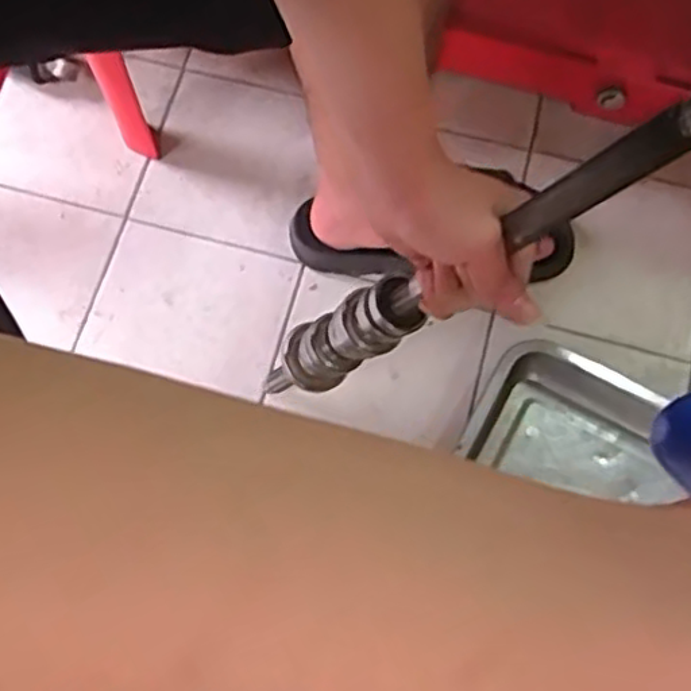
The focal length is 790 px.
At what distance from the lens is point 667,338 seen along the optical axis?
84.4 cm

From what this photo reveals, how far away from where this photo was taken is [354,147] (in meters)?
0.45

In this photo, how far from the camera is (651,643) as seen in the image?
0.15 metres

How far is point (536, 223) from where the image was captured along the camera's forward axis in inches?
17.12

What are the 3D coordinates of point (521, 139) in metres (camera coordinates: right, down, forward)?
(0.194, -0.230, 0.937)

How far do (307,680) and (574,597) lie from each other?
0.06 metres

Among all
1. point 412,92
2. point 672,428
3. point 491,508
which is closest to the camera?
point 491,508

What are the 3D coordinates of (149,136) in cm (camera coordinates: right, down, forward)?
(-21.3, -22.4, 85.1)

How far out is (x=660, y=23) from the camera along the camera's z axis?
32.95 inches

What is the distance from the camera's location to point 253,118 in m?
0.91

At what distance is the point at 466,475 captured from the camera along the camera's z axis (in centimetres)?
17.9

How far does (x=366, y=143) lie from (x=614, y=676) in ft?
1.09

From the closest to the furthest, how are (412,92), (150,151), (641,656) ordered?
(641,656) → (412,92) → (150,151)

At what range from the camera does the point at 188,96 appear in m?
0.92

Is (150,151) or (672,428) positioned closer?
(672,428)

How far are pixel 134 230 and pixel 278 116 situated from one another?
20.9cm

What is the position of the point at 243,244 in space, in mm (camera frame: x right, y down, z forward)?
(-112, -108, 856)

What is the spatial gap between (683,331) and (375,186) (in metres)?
0.52

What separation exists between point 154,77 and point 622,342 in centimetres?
59.3

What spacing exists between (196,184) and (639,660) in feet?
2.61

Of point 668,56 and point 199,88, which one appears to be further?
point 199,88

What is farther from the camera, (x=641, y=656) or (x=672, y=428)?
(x=672, y=428)

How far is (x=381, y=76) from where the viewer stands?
0.41 meters
